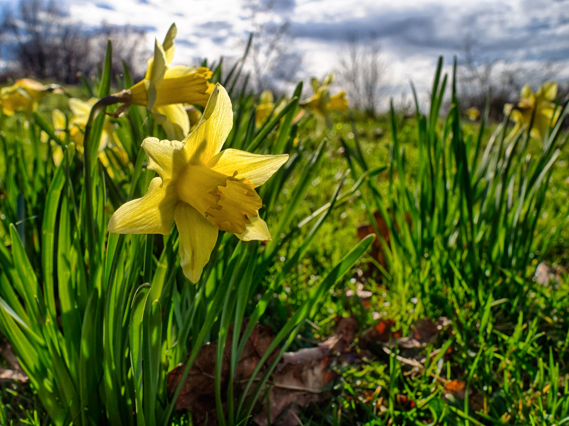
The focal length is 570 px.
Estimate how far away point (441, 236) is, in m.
0.455
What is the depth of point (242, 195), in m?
0.245
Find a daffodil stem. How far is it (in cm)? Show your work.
Position in the image: (88, 165)
Edges: (90, 264), (103, 97)
Size in the image = √((103 − 90)² + (264 − 97)²) = 168 px
Physical size ≈ 8.2 cm
Distance from the camera = focal length × physical size ÷ size in the image = 570 × 8.2 ÷ 168 = 27.8 cm
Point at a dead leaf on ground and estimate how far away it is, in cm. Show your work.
Position in the image: (304, 377)
Edges: (262, 425), (354, 318)
Size in the image = √((354 − 262)² + (425 − 318)²) = 141 px
Physical size ≈ 8.9 cm
Distance from the camera = focal length × physical size ÷ size in the image = 570 × 8.9 ÷ 141 = 36.0 cm
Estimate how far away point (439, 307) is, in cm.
43.9
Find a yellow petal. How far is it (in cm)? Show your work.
Position in the image: (246, 165)
Edges: (208, 163), (285, 162)
Size in the image = √((285 − 208)² + (163 − 162)²) = 77 px
Physical size ≈ 3.4 cm
Distance from the camera = focal length × physical size ÷ size in the image = 570 × 3.4 ÷ 77 = 25.2 cm
